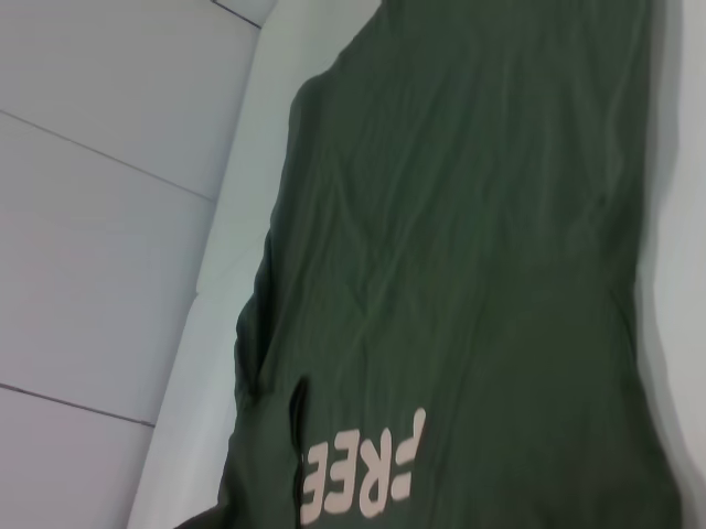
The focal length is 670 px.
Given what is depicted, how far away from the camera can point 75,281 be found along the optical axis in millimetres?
989

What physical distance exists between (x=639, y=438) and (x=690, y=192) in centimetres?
10.6

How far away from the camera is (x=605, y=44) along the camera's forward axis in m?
0.364

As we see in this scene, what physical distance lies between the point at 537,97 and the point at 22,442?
2.638ft

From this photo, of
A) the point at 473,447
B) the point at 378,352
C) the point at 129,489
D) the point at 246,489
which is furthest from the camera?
the point at 129,489

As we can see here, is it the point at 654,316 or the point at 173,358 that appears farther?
the point at 173,358

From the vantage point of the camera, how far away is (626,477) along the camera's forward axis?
0.255 metres

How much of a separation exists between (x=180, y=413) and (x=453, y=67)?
0.575 m

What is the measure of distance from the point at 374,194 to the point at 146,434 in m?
0.597

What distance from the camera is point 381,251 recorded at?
50.9cm

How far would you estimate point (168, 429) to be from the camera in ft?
2.942

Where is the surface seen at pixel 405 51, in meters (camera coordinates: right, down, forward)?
(0.042, -0.201, 0.620)

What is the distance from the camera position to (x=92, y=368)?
0.961 meters

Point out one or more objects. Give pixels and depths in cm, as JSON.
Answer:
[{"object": "shirt", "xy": [474, 244], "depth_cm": 39.9}, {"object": "grey tiled floor", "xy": [100, 220], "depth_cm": 103.9}]

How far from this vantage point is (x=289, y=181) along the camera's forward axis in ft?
2.488

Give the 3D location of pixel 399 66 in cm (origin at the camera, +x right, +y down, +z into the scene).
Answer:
(3.7, -18.6, 61.7)

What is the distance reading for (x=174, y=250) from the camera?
3.570ft

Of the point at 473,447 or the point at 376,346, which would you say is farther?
the point at 376,346
